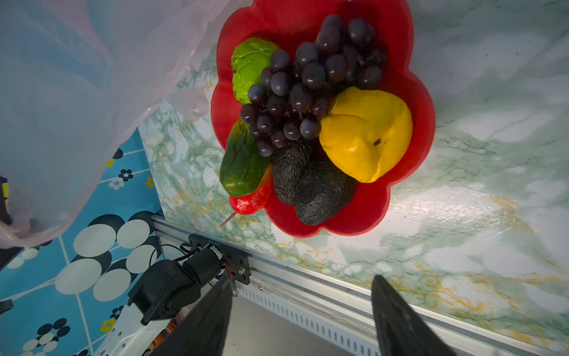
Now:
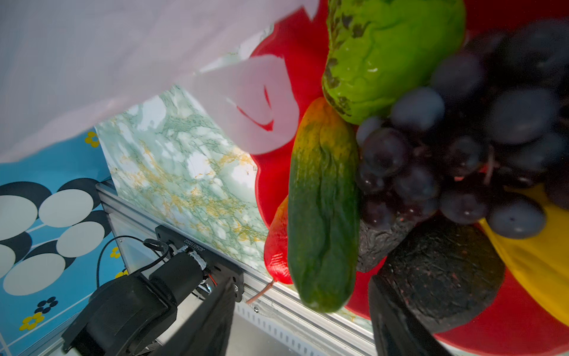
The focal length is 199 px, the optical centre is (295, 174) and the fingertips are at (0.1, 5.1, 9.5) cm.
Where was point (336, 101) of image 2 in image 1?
[239, 100]
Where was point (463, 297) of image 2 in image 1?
[320, 186]
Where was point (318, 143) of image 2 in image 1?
[239, 123]
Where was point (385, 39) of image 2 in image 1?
[244, 71]
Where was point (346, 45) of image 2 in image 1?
[235, 78]
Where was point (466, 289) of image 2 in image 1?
[322, 182]
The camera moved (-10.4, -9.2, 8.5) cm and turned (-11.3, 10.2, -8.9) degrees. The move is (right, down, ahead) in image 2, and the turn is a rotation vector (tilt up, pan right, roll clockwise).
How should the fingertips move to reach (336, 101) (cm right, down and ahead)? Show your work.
Same point in image 1: (239, 100)
Lens distortion: small
With the camera's turn undone = (239, 100) rotated by (11.3, -10.2, 8.9) degrees = (208, 31)
Shift in x = 208 − 336 = -128 px
Pixels from centre = 208 − 295 = -87 px
Depth = (focal length × move right − pixels from centre × move ahead) / shift = (199 × (-10.4) − (-87) × 8.5) / (-128) = (-2069.6 − (-739.5)) / (-128) = -1330.1 / (-128) = 10.4 cm
Right of the camera ≈ 2.2 cm
Down from the camera ≈ -3.6 cm
Offset = (right, down, depth) − fingertips = (2.2, -3.6, 10.4) − (0.1, 5.1, 9.5) = (2.1, -8.7, 0.9) cm
Would closing now pinch that exact spot? no
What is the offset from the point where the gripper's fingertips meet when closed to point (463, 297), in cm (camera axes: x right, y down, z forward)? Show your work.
Same point in image 1: (320, 186)
Lens distortion: small
With the camera's turn undone = (320, 186) rotated by (11.3, -10.2, 8.9) degrees = (285, 148)
Shift in x = 285 − 463 = -178 px
Pixels from centre = 285 − 295 = -10 px
Depth = (focal length × move right − pixels from centre × move ahead) / shift = (199 × (-10.4) − (-10) × 8.5) / (-178) = (-2069.6 − (-85)) / (-178) = -1984.6 / (-178) = 11.1 cm
Right of the camera ≈ 9.4 cm
Down from the camera ≈ 6.4 cm
Offset = (right, down, depth) − fingertips = (9.4, 6.4, 11.1) − (0.1, 5.1, 9.5) = (9.3, 1.3, 1.6) cm
Would closing now pinch that exact spot? no
